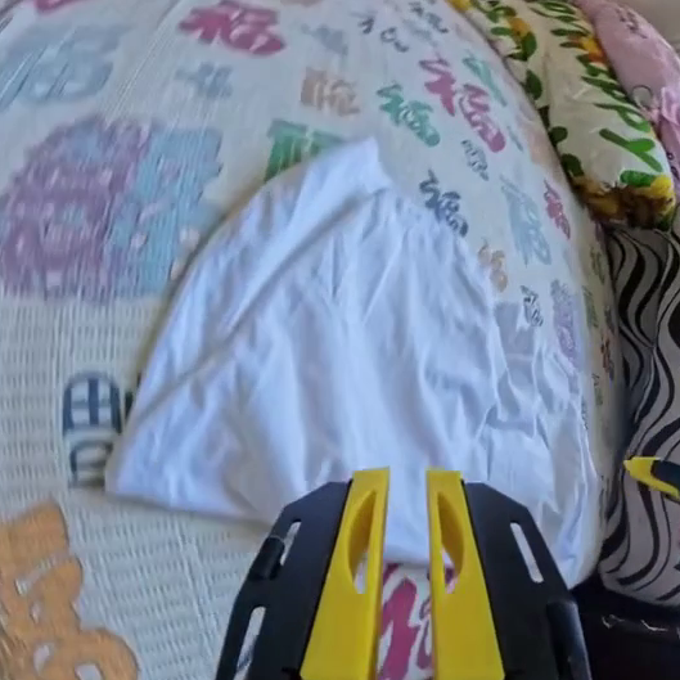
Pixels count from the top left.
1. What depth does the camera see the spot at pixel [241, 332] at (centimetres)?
Roughly 28.0 cm.
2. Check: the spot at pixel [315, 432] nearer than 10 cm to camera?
Nope.
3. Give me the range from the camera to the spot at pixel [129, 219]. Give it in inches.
Roughly 10.1 in.
